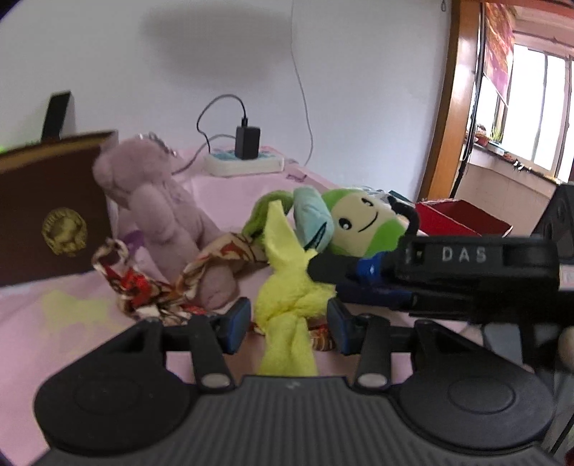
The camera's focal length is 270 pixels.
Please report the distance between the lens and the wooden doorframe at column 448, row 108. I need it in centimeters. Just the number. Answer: 110.2
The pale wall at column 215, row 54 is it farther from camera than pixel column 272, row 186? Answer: Yes
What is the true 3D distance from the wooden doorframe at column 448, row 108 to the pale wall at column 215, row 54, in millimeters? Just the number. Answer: 1147
